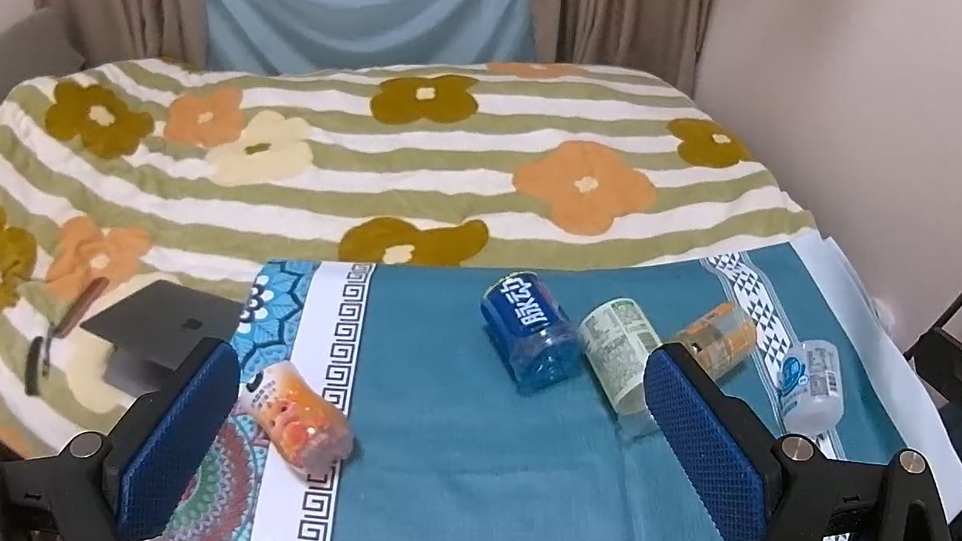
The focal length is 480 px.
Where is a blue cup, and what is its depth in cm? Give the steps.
Position in the image: (530, 333)
Endpoints: (496, 351), (563, 314)
Size in the image = √((563 − 496)² + (351 − 314)²) = 77 px
Real size ≈ 6.5 cm
Distance = focal length × real size ÷ size in the image = 480 × 6.5 ÷ 77 = 40.5 cm
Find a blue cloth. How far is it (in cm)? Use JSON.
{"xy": [488, 509], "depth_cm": 31.2}
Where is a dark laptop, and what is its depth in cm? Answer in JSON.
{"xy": [159, 329], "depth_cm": 57.4}
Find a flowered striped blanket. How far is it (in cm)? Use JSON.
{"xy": [369, 164], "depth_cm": 98.7}
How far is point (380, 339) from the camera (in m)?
0.441
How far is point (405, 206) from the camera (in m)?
0.888
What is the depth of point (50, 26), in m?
1.076
